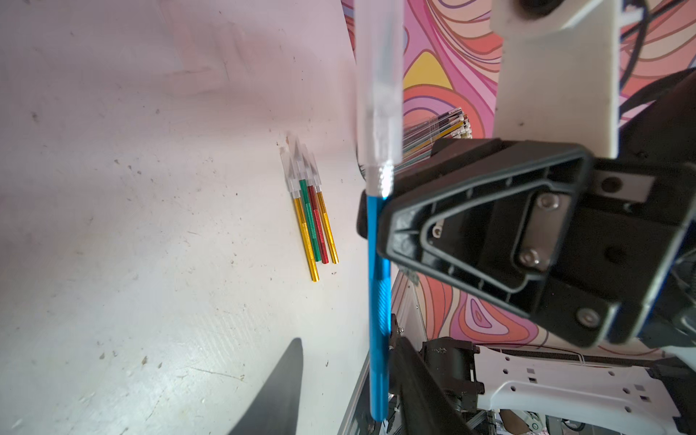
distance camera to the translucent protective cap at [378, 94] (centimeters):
6
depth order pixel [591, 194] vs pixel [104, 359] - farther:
pixel [104, 359]
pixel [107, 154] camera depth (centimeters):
14
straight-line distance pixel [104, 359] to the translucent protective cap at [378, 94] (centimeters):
18
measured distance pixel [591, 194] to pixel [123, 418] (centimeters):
25
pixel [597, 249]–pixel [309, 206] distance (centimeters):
24
